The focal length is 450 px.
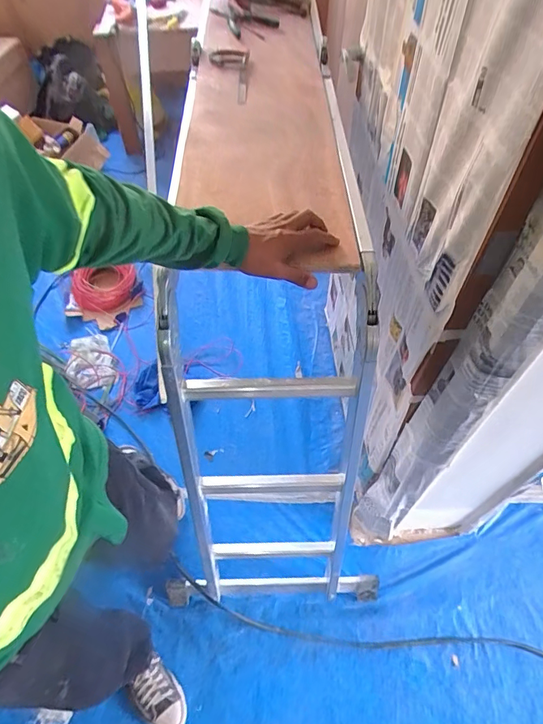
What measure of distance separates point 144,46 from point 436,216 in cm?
191.5

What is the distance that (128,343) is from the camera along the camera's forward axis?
1.815 meters

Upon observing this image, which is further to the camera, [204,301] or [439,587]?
[204,301]

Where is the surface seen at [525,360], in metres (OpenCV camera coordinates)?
(0.353, -0.002, 0.625)

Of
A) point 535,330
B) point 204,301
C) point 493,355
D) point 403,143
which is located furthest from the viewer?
point 204,301

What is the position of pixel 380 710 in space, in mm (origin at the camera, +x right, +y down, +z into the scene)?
(281, 899, 1160)

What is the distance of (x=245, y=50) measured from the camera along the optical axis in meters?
1.148

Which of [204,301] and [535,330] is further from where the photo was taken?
[204,301]

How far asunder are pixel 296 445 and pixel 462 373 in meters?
0.930

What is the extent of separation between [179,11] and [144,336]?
149.7cm

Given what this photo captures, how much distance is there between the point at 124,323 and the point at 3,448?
64.96 inches

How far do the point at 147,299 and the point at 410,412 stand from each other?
1322 mm

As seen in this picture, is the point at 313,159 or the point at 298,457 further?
the point at 298,457

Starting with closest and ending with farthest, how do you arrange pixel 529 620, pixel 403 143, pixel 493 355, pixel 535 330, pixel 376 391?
pixel 535 330 → pixel 493 355 → pixel 403 143 → pixel 376 391 → pixel 529 620

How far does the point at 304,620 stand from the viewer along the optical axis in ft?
4.127

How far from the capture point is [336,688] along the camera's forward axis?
1.181 m

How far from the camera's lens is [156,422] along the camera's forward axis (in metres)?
1.628

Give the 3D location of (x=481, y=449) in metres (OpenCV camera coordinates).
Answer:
(0.449, 0.188, 0.962)

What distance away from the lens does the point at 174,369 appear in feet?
2.417

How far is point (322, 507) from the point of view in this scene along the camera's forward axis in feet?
4.693

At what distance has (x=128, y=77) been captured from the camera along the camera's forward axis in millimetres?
2123

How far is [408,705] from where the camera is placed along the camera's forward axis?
1166 mm

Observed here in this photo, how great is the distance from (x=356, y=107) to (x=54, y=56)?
1.946 m
